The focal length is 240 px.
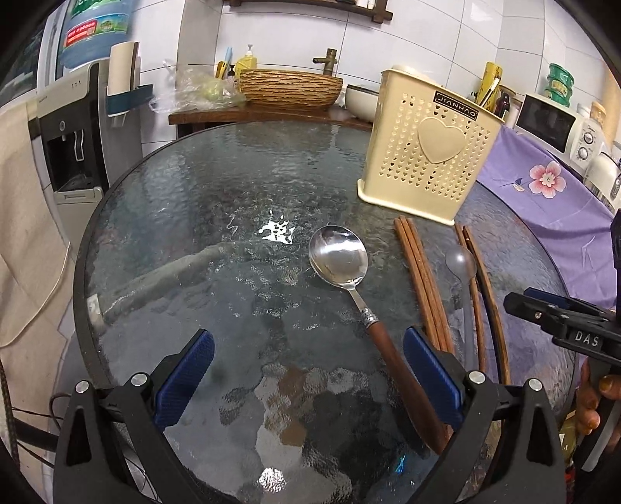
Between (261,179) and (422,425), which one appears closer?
(422,425)

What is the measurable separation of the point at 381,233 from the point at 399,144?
0.098 m

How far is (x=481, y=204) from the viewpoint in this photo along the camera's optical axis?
0.376 m

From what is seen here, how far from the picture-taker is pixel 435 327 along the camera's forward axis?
0.147 m

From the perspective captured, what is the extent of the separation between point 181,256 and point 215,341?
80mm

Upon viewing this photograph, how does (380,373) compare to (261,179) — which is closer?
(380,373)

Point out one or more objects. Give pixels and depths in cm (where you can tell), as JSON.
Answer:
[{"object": "wooden-handled spoon", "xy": [372, 322], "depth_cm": 14.1}, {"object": "round rippled-glass tabletop", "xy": [186, 217]}]

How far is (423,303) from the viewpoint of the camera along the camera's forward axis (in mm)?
162

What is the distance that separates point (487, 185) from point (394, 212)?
604 millimetres

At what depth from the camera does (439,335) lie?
142 millimetres

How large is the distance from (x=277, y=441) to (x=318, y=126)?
2.059 ft

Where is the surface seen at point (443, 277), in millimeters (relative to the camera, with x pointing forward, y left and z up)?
(196, -124, -16)

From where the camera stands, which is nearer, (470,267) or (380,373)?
(380,373)

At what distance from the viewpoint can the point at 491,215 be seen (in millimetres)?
344

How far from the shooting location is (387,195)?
0.854 feet

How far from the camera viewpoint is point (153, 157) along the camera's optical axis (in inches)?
12.03

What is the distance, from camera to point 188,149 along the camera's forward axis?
338mm

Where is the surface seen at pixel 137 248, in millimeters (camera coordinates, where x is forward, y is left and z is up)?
(165, 148, 11)
